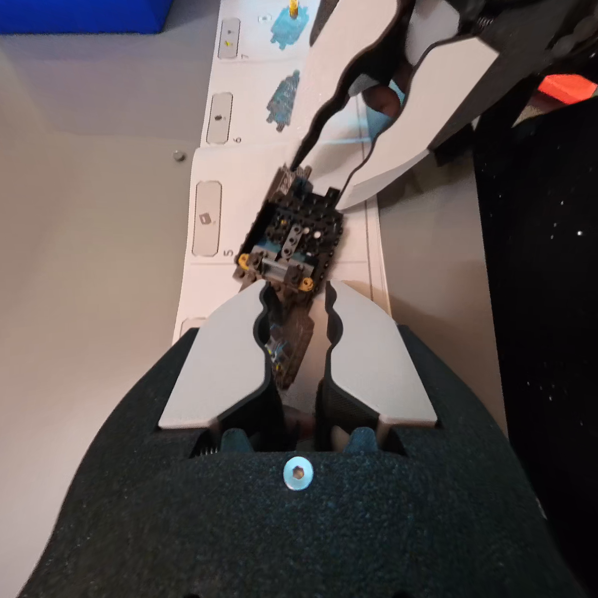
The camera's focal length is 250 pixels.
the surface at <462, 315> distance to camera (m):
0.15
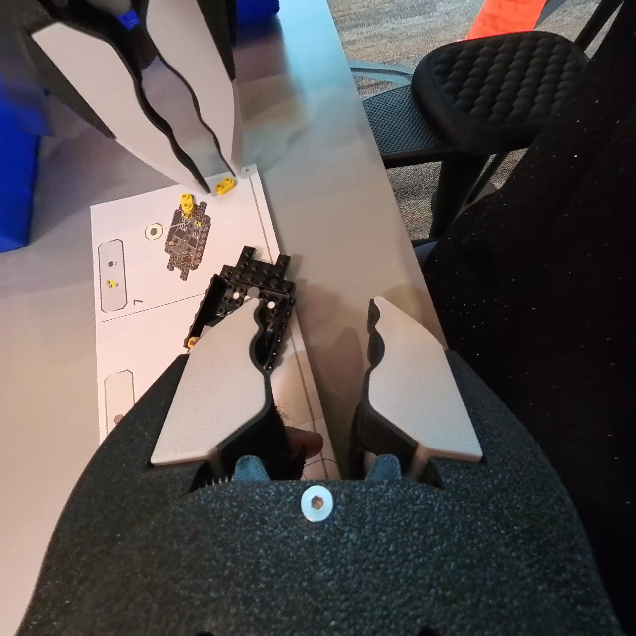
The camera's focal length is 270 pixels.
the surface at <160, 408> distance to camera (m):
0.07
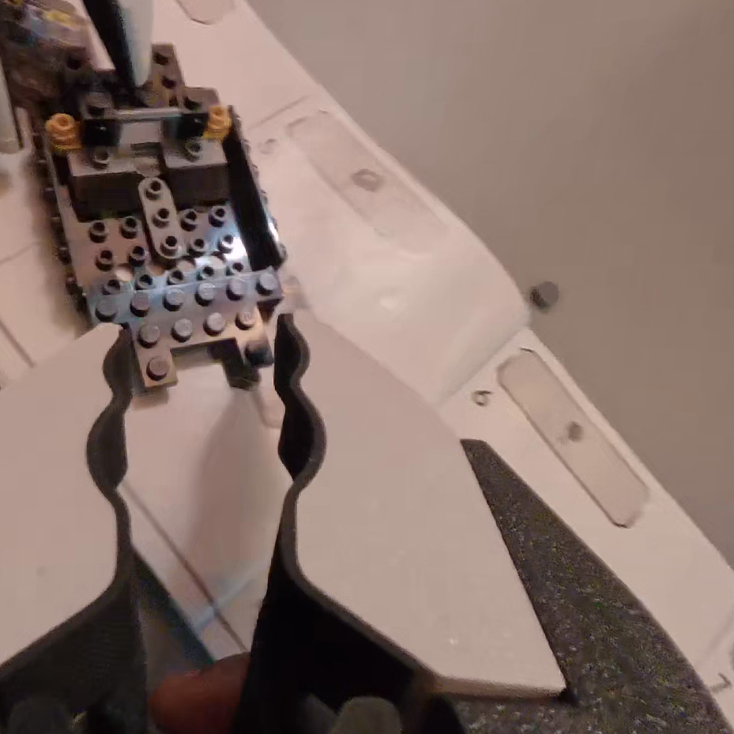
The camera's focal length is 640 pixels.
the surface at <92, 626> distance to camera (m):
0.06
